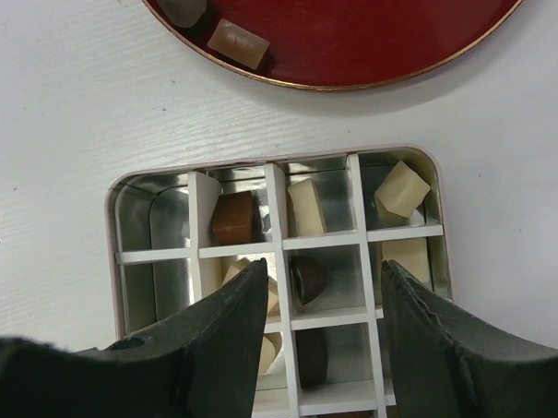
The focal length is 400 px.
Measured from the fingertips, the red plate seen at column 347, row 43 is 182mm away.
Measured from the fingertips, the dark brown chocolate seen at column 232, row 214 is 103mm away.
